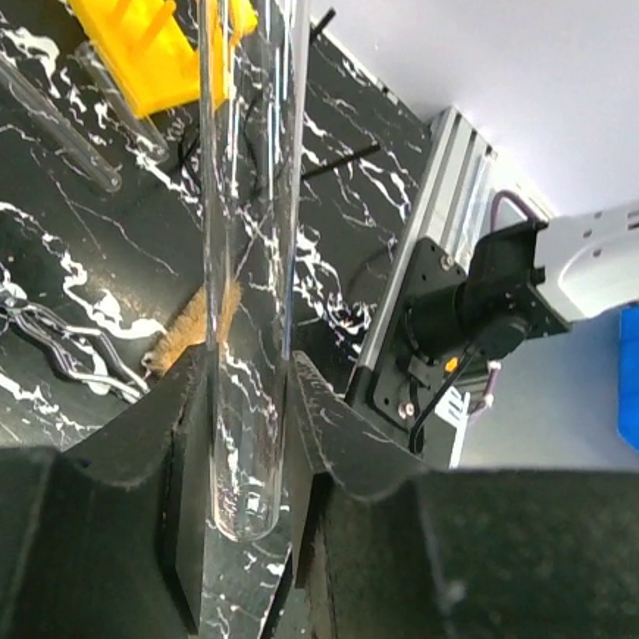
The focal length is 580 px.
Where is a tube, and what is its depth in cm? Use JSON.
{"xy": [254, 72], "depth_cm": 9.3}
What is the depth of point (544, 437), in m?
0.601
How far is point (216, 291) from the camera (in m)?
0.113
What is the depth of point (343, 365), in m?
0.483
